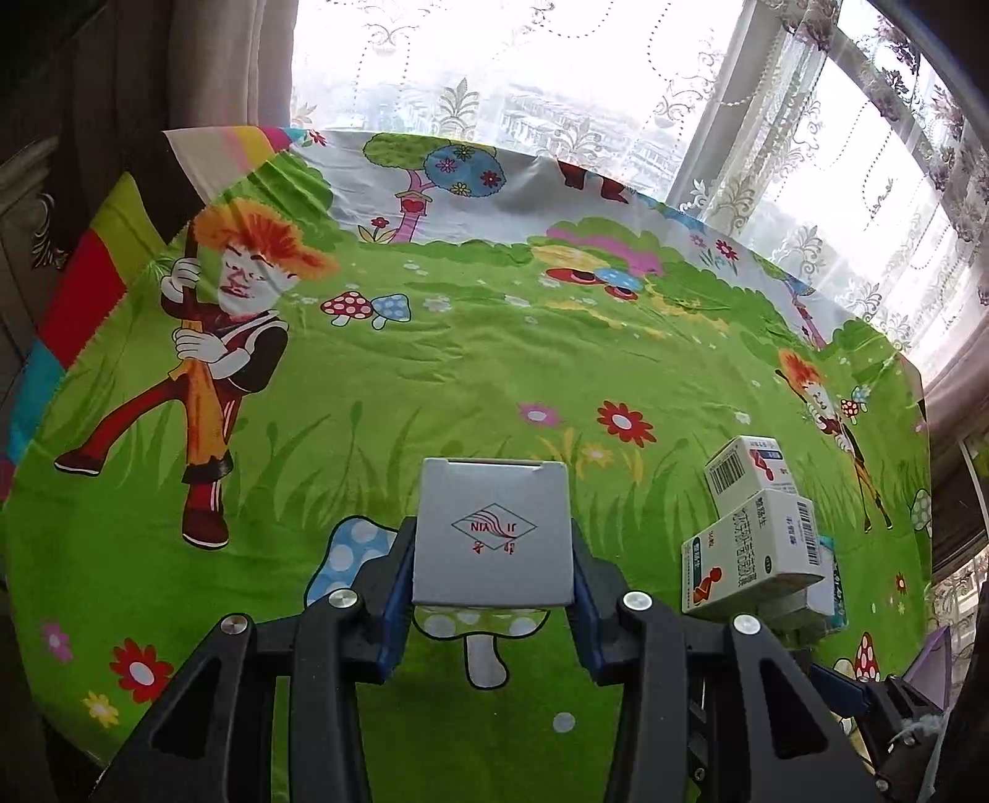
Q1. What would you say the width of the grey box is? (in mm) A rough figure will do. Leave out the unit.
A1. 40

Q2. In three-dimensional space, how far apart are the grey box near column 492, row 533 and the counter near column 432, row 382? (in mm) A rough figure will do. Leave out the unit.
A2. 139

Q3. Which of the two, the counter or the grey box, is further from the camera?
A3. counter

